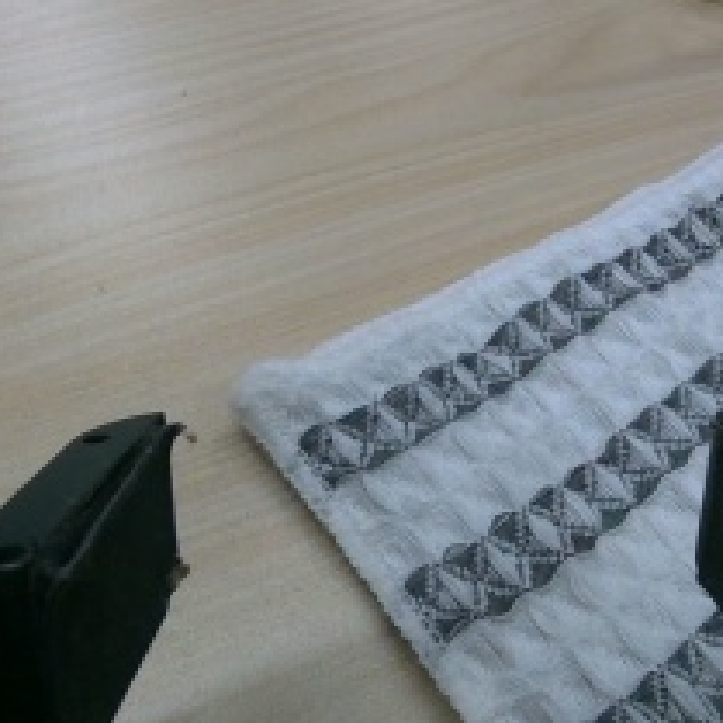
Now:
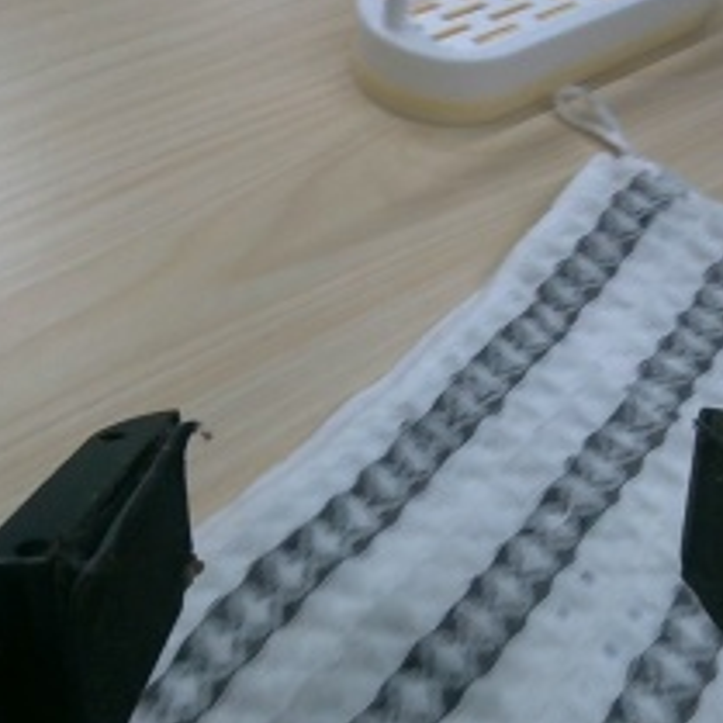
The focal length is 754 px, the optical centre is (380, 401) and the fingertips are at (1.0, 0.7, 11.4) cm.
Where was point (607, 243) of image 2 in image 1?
out of view
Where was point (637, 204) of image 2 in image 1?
out of view
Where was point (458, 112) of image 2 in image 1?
out of view
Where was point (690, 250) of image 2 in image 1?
out of view
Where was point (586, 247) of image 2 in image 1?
out of view
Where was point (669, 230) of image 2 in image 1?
out of view
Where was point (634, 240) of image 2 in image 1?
out of view
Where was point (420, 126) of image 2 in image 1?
[696, 1]
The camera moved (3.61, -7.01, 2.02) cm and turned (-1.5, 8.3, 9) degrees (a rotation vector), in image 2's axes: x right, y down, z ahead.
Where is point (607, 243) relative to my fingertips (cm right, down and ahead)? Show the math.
In image 1: out of view, so can't triangulate
Depth by eye ≈ 21.4 cm
Right of the camera = (x - centre x) × depth / focal length = (607 - 380) × 21.4 / 754 = 6.4 cm
Down from the camera = (y - centre y) × depth / focal length = (243 - 401) × 21.4 / 754 = -4.5 cm
From the fingertips = (right, down, depth) - fingertips = (6.4, -4.5, 21.4) - (1.0, 0.7, 11.4) = (5.4, -5.2, 10.0) cm
Between the fingers? no
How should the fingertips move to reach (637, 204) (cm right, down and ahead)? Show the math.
In image 1: out of view, so can't triangulate
Depth by eye ≈ 22.0 cm
Right of the camera = (x - centre x) × depth / focal length = (637 - 380) × 22.0 / 754 = 7.5 cm
Down from the camera = (y - centre y) × depth / focal length = (204 - 401) × 22.0 / 754 = -5.7 cm
From the fingertips = (right, down, depth) - fingertips = (7.5, -5.7, 22.0) - (1.0, 0.7, 11.4) = (6.5, -6.4, 10.6) cm
Between the fingers? no
